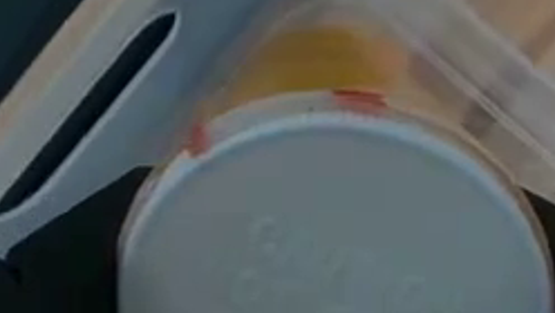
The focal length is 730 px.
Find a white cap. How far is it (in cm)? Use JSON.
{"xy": [339, 291], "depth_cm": 7.2}
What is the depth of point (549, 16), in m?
0.183
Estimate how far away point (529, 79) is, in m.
0.185
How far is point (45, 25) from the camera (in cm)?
57.8
